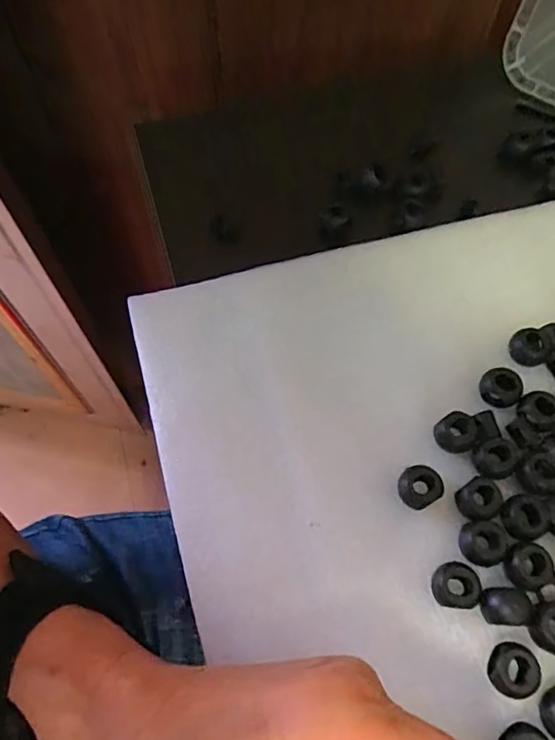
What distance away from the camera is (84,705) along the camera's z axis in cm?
16.8

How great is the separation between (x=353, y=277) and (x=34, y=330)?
501mm

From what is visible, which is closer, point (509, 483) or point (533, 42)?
point (509, 483)

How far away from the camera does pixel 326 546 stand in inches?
8.94

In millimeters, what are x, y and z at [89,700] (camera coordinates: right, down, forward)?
(-56, 98, 169)

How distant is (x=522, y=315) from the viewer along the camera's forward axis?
10.49 inches

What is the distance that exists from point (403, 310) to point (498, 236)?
72mm

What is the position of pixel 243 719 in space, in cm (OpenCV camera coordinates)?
(-0.9, 9.3, 15.1)

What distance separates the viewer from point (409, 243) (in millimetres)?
286

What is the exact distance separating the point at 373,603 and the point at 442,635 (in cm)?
2.7

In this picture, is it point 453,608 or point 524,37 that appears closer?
point 453,608

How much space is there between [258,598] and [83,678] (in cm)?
6.9

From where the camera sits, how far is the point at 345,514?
0.23m

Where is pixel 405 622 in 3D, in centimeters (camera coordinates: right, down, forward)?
(4.8, 9.5, 21.2)

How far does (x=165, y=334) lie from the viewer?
266 mm

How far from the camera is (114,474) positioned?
1.01m

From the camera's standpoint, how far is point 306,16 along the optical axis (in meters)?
0.34

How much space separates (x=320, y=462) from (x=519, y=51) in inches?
11.11

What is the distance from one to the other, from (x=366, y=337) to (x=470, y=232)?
83mm

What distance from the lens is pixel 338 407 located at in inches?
9.89

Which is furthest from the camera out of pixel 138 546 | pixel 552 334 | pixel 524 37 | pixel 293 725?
pixel 138 546

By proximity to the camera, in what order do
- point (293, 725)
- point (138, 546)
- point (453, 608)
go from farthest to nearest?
point (138, 546) → point (453, 608) → point (293, 725)
